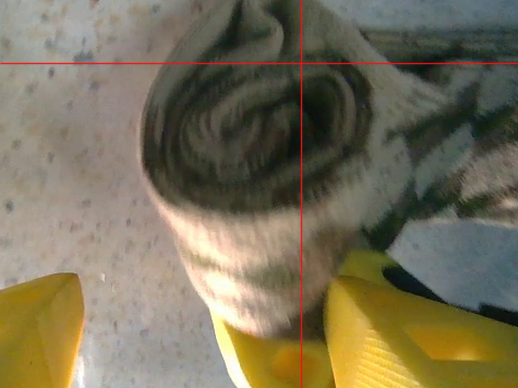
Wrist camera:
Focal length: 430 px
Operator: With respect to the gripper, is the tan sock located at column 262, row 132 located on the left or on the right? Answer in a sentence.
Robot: To center on the tan sock located at column 262, row 132, the arm must translate right.
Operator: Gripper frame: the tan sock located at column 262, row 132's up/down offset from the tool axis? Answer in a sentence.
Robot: The gripper's vertical error to the tan sock located at column 262, row 132, expressed in its own frame, is 36 millimetres up.
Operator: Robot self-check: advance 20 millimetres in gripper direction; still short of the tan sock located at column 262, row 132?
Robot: no
